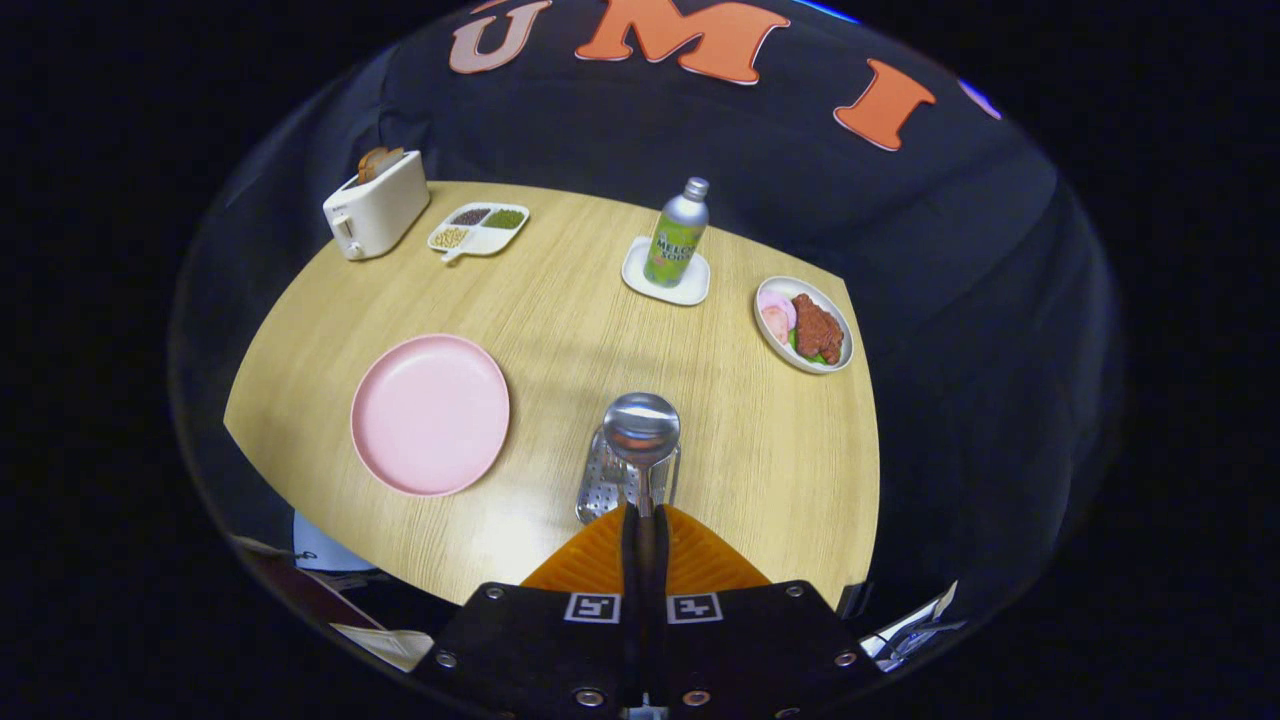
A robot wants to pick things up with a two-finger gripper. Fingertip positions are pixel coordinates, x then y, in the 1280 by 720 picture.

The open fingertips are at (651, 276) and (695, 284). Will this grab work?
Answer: No

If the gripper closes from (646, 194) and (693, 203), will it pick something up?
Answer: No

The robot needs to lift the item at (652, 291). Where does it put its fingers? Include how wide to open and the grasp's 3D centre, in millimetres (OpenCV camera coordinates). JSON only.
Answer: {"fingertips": [[668, 193], [715, 206]], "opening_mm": 59, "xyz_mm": [52, -236, 334]}

